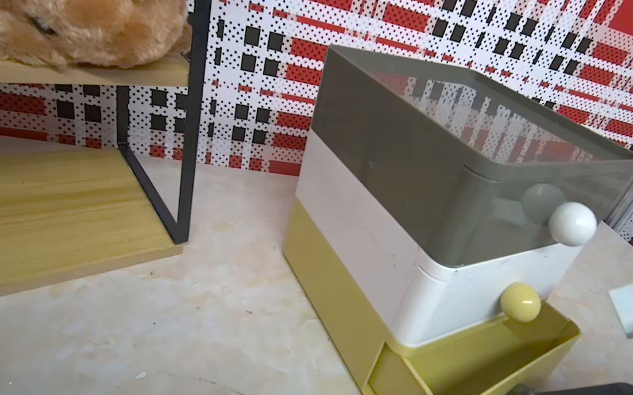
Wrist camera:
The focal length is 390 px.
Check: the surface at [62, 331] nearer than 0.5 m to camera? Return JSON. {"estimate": true}
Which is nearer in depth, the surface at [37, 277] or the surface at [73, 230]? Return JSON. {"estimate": "surface at [37, 277]"}
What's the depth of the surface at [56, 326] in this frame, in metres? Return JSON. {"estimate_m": 0.309}
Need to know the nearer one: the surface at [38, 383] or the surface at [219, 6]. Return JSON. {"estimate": "surface at [38, 383]"}
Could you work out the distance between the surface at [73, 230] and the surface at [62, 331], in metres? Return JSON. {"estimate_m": 0.105}
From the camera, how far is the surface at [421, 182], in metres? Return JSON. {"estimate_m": 0.240}
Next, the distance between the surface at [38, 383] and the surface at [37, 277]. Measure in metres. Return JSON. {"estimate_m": 0.090}
